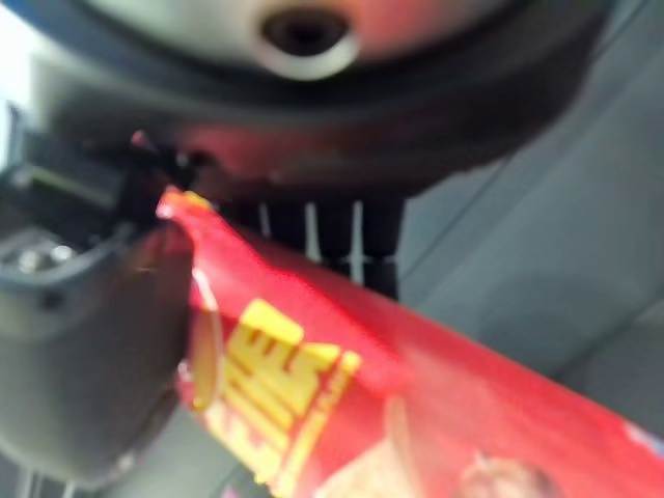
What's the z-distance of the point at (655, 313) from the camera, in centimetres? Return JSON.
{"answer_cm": 30.7}

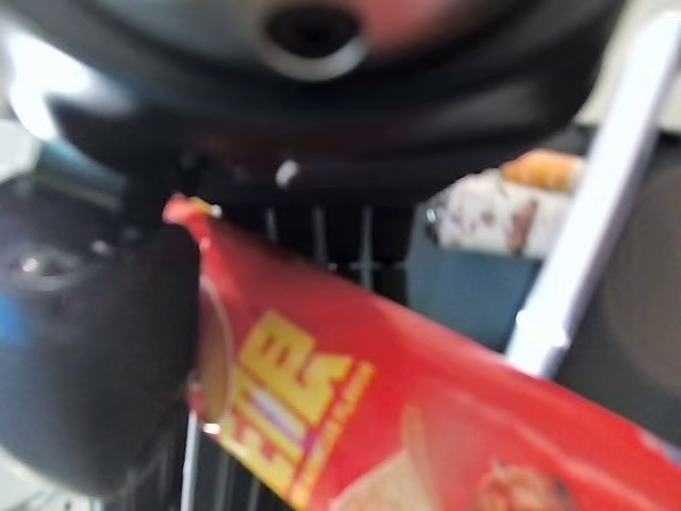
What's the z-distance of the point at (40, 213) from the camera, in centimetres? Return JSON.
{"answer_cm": 6.0}

